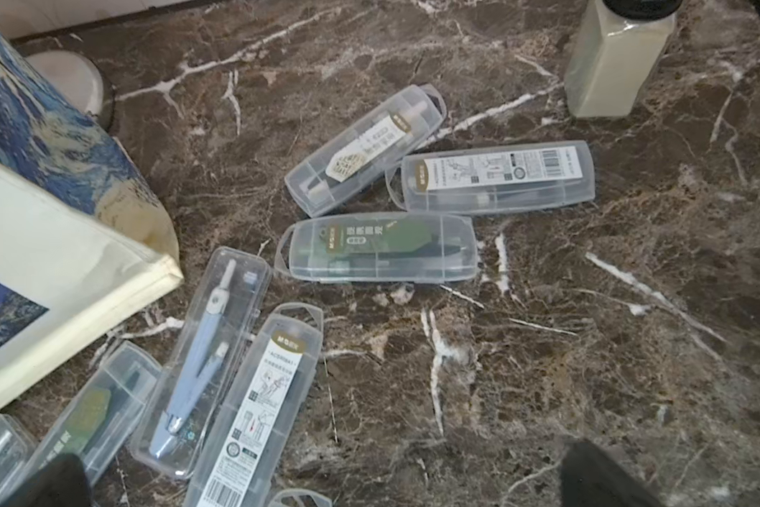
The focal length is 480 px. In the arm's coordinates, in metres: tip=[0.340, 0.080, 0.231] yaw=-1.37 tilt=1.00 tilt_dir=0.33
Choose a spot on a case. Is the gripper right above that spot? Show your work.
Case: pixel (241, 454)
Where the gripper would land: (395, 490)
Gap right in the picture ≈ -0.090 m
Gap up in the picture ≈ 0.016 m
Picture right, in the arm's axes = (cos(yaw), sin(yaw)) = (cos(-1.37), sin(-1.37)) = (0.199, -0.980)
Picture up, in the arm's axes = (-sin(yaw), cos(yaw)) = (0.980, 0.199)
Move = gap right × picture right + gap up × picture up = -0.090 × (0.199, -0.980) + 0.016 × (0.980, 0.199) = (-0.002, 0.091) m
Target = tip + move = (0.340, 0.080) + (-0.002, 0.091) = (0.338, 0.171) m
Length of the move = √((-0.002)² + 0.091²) = 0.091 m
Lined up (within 0.02 m)? 0.091 ≥ 0.02, so no
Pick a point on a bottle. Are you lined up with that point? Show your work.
Bottle: pixel (628, 16)
Where the gripper would land: (395, 490)
Gap right in the picture ≈ 0.156 m
Gap up in the picture ≈ 0.223 m
Picture right, in the arm's axes = (cos(yaw), sin(yaw)) = (cos(-1.37), sin(-1.37)) = (0.199, -0.980)
Picture up, in the arm's axes = (-sin(yaw), cos(yaw)) = (0.980, 0.199)
Move = gap right × picture right + gap up × picture up = 0.156 × (0.199, -0.980) + 0.223 × (0.980, 0.199) = (0.250, -0.109) m
Target = tip + move = (0.340, 0.080) + (0.250, -0.109) = (0.590, -0.029) m
Length of the move = √(0.250² + (-0.109)²) = 0.273 m
Lined up (within 0.02 m)? 0.273 ≥ 0.02, so no
